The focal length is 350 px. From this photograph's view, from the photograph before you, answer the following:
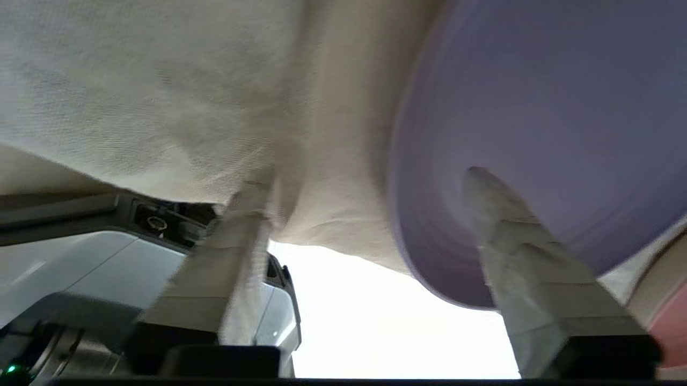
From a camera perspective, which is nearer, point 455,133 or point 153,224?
point 455,133

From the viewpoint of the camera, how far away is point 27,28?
85mm

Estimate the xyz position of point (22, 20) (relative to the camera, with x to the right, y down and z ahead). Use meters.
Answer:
(-0.077, -0.043, 0.084)

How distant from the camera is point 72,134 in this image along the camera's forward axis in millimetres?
106

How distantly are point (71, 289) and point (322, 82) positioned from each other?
1.284 feet

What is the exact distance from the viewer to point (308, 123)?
12.5 cm

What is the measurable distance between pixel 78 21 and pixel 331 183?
8.8 cm

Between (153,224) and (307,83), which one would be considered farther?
(153,224)

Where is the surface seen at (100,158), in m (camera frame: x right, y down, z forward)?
(-0.080, -0.013, 0.114)

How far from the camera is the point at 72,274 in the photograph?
35.4 cm

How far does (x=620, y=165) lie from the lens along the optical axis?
0.190 metres

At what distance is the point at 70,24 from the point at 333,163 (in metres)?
0.084

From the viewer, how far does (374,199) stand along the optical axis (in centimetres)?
14.7

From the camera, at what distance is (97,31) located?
90 millimetres

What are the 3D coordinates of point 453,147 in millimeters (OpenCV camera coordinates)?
(48, -22, 151)

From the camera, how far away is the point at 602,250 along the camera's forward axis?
0.195m

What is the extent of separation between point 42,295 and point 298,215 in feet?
1.203

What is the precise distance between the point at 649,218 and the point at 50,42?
0.271 metres

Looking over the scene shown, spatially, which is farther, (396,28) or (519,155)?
(519,155)

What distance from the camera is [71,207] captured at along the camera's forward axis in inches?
14.26

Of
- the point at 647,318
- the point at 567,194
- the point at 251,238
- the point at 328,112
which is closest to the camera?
the point at 251,238

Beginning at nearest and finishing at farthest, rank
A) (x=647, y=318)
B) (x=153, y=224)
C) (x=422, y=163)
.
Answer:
1. (x=422, y=163)
2. (x=647, y=318)
3. (x=153, y=224)

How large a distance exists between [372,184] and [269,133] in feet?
0.147
